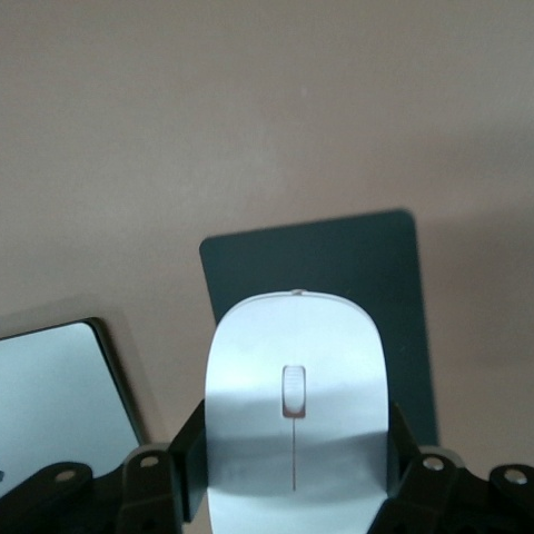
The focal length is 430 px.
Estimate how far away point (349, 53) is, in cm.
28.8
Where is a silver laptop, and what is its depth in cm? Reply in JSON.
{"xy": [45, 401], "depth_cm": 36.3}
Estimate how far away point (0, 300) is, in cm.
35.6
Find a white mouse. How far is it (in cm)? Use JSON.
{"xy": [296, 406], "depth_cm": 13.7}
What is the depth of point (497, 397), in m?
0.336
